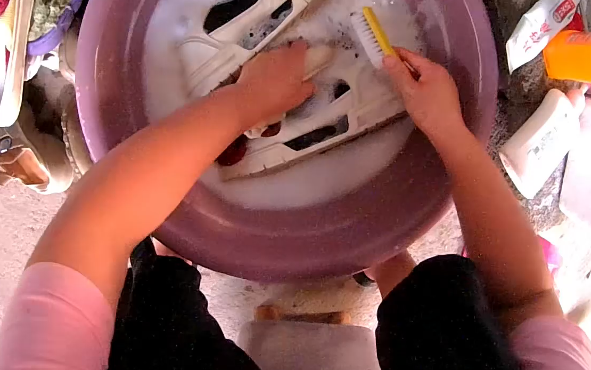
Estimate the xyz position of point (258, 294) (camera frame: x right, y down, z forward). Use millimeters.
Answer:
(-67, 206, 587)

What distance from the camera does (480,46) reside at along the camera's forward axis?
0.305 m

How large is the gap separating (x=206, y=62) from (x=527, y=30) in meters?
0.371

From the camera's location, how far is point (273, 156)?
0.392 meters

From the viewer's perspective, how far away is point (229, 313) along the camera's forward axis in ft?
1.979

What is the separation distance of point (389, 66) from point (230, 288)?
0.465 meters

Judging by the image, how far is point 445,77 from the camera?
31.2 centimetres

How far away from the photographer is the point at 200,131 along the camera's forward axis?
271 mm

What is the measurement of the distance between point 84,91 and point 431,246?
0.620 meters

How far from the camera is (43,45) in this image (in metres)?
0.295

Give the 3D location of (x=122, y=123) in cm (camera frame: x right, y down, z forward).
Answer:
(-20.1, -7.2, 34.0)

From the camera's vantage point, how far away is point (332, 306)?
1.998ft

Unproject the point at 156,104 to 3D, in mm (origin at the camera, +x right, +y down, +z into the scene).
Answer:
(-171, -101, 371)

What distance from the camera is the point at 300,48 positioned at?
1.162ft

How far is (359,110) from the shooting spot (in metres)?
0.391
